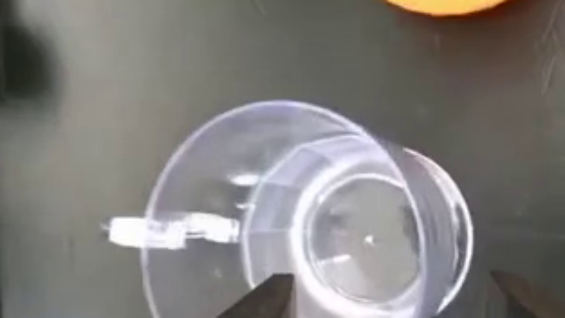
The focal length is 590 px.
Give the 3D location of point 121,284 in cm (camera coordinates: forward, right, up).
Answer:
(25.9, -6.9, -5.5)

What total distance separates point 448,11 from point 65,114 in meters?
0.179

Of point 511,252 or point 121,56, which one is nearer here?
point 511,252

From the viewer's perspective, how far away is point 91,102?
0.885 feet

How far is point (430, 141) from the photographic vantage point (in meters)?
0.197

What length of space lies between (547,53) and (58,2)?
214mm

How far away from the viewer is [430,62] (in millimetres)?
199

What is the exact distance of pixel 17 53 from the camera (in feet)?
0.958

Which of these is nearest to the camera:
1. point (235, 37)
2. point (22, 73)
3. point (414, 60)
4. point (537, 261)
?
point (537, 261)

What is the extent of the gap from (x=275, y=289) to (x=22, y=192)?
0.229 m

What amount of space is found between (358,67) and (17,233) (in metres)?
0.186

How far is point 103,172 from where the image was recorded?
10.45 inches

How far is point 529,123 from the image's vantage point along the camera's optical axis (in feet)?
0.599

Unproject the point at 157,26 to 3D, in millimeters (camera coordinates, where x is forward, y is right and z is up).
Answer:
(253, -51, 55)

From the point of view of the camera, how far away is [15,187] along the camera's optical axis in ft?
0.955

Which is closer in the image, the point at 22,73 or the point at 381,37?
the point at 381,37

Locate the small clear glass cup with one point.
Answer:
[313, 275]

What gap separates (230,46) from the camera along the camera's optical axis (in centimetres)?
23.7
